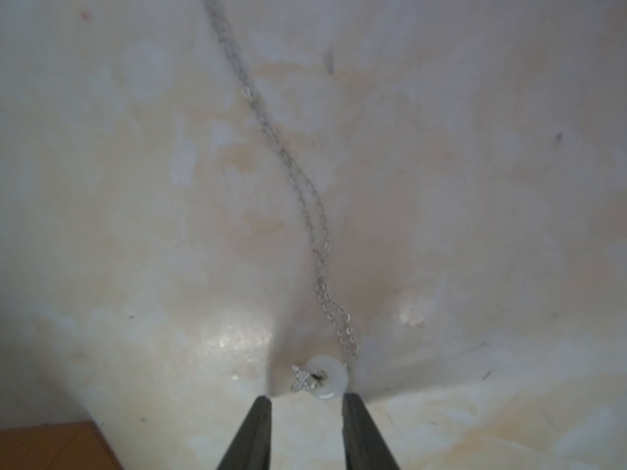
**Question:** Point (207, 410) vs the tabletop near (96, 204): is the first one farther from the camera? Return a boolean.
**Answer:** true

